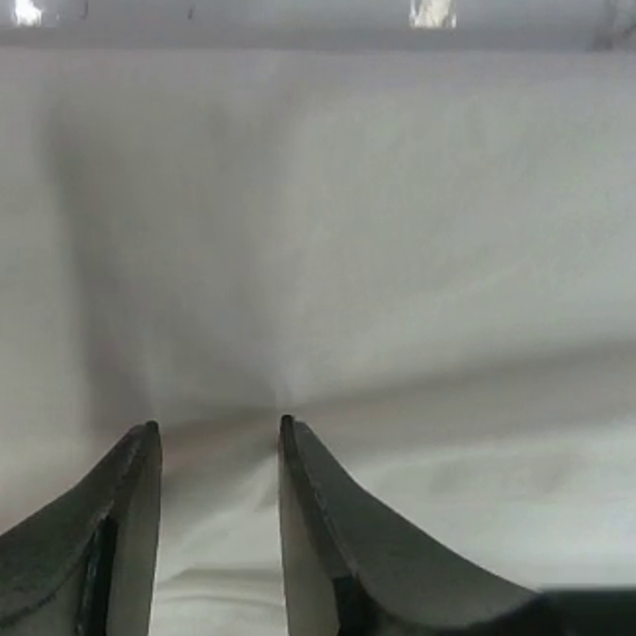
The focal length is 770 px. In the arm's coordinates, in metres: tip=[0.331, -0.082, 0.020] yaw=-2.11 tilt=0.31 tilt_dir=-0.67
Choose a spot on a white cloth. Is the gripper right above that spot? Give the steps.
White cloth: at (533, 280)
Going straight down, the gripper lands at: (214, 417)
Offset right in the image ~ 0.058 m
Offset up in the image ~ 0.030 m
Image right, in the arm's axes = (cos(yaw), sin(yaw)) = (cos(-2.11), sin(-2.11)) = (-0.513, -0.858)
Image up, in the arm's axes = (-sin(yaw), cos(yaw)) = (0.858, -0.513)
Move = offset right * image right + offset up * image up = 0.058 * (-0.513, -0.858) + 0.030 * (0.858, -0.513) = (-0.004, -0.065) m
Goal = tip + move = (0.331, -0.082) + (-0.004, -0.065) = (0.327, -0.147) m
Distance to move = sqrt((-0.004)**2 + (-0.065)**2) = 0.065 m
Lined up (within 0.02 m)? 0.065 >= 0.02, so no
